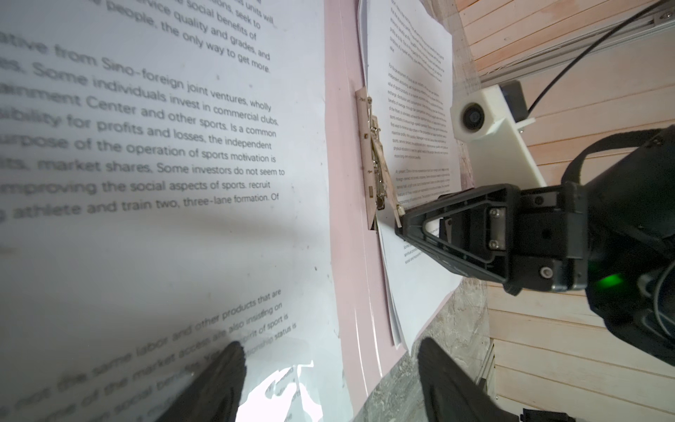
how much to nudge the hand left or right for the sheet at column 165, row 242
Report lengths in centimeters. No need to be exact.
left 6 centimetres
In the gripper frame, how far must I translate up or down so I'm aligned with the sheet at column 165, row 242 (centimeters)? No need to be exact.
up 4 centimetres
